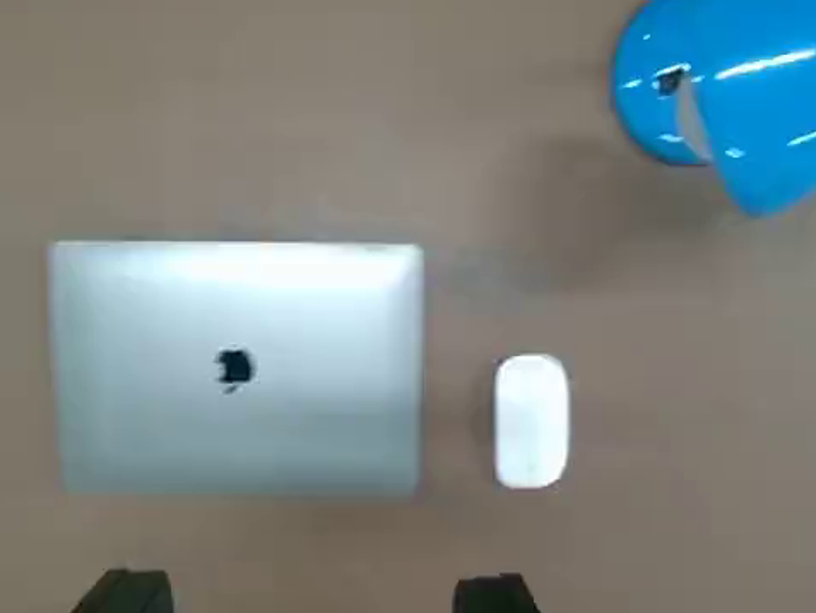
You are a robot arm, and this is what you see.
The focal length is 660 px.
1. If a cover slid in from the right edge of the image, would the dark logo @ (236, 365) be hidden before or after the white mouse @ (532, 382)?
after
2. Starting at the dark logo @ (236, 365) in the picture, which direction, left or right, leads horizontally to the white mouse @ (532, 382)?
right
